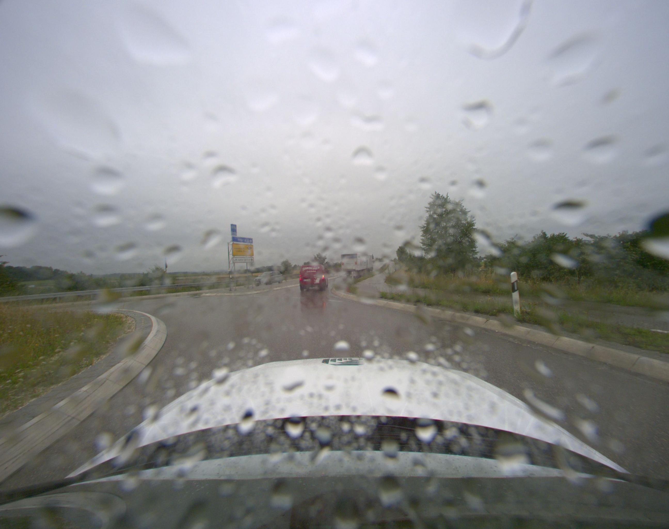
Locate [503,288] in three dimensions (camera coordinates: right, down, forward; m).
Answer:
(6.53, 1.00, 9.92)

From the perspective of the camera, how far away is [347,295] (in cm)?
1287

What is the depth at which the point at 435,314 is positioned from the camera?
730 cm

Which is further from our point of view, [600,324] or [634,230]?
[634,230]

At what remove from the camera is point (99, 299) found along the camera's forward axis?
20382 millimetres

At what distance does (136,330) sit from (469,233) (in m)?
17.4

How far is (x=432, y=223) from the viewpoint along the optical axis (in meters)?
17.1

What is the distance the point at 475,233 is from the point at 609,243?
6.51m

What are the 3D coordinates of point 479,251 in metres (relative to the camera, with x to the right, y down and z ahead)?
(9.84, -0.82, 17.59)

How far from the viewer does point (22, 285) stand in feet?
80.8

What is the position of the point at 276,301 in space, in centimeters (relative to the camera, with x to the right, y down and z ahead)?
(-302, 184, 1204)

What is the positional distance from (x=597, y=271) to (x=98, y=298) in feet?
106

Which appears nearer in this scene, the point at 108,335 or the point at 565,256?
the point at 108,335

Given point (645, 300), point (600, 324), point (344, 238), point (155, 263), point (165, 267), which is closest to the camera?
point (600, 324)

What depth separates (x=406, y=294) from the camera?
31.7 feet

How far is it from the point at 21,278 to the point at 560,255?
139ft

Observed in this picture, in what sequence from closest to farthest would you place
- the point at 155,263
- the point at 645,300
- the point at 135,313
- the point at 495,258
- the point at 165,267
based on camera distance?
1. the point at 645,300
2. the point at 135,313
3. the point at 495,258
4. the point at 165,267
5. the point at 155,263

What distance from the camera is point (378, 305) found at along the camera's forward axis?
385 inches

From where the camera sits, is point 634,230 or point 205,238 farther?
point 205,238

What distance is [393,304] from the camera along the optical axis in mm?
9174

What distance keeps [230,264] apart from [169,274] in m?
13.1

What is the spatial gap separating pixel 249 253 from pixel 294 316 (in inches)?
592

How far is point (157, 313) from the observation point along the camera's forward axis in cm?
1012
